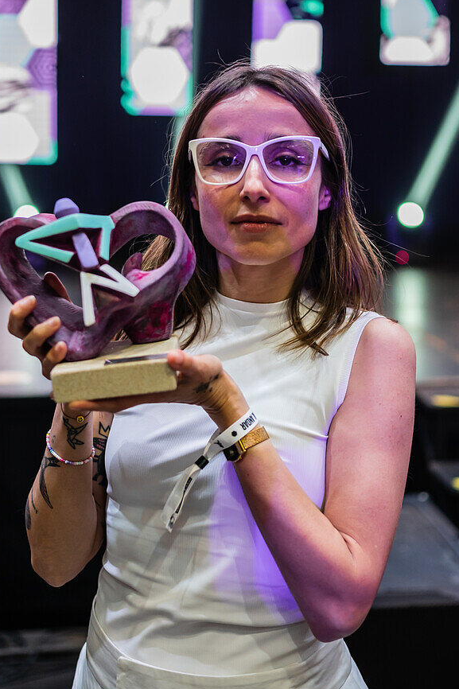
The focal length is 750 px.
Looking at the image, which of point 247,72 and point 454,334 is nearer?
point 247,72

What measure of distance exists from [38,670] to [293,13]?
4.44m

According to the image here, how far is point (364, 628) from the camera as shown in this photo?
1.74 m

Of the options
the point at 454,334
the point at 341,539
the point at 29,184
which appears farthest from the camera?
the point at 29,184

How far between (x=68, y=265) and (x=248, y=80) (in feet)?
1.25

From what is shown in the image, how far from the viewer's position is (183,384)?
880mm

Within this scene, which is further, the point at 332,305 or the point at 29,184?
the point at 29,184

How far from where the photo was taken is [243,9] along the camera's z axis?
5170 mm

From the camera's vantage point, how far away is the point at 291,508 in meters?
0.89

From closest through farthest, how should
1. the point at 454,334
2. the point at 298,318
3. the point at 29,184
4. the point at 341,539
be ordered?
the point at 341,539 → the point at 298,318 → the point at 454,334 → the point at 29,184

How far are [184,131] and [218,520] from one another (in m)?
0.59

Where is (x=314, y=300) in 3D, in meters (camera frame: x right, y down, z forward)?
(0.13, -0.07, 1.15)

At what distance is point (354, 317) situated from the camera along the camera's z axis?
110 cm

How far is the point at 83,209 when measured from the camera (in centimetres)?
536

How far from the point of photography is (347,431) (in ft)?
3.28

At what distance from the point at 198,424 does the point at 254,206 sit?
0.31 m

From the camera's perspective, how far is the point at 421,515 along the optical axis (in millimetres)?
2283

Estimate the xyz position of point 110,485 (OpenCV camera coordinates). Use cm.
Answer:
(-17, 20, 108)

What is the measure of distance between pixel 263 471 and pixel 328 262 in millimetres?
408

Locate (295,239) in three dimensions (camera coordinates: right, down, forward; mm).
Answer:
(93, -148, 1052)

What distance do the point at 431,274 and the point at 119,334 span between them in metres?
4.84

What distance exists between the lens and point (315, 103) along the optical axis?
3.65ft
